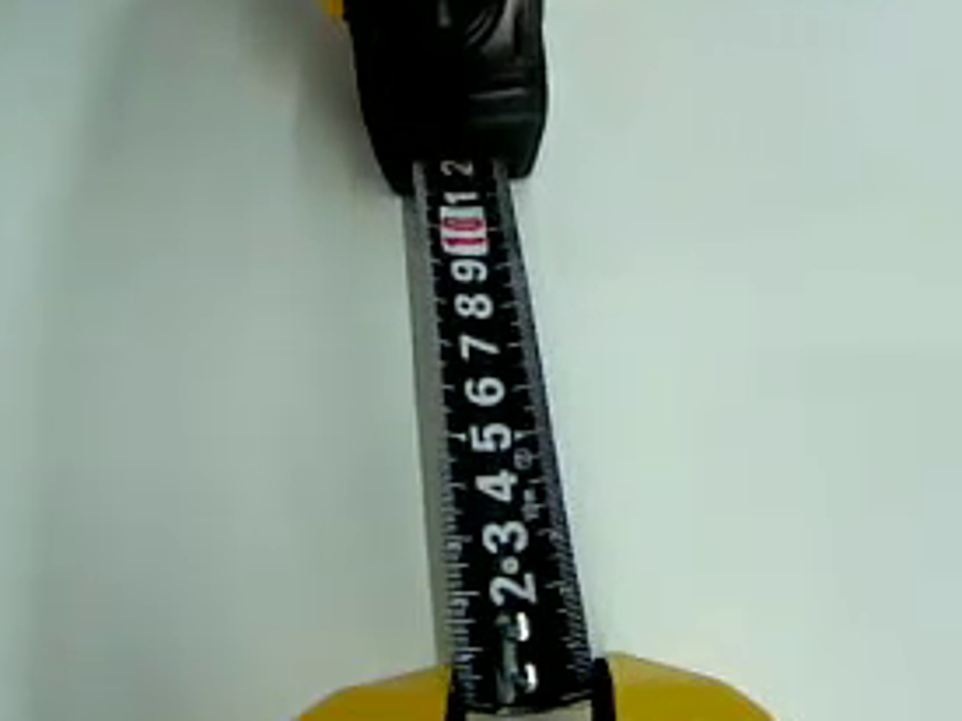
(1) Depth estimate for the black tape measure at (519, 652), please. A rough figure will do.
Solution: approx. 12 cm
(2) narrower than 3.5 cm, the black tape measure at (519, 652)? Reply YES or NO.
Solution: YES
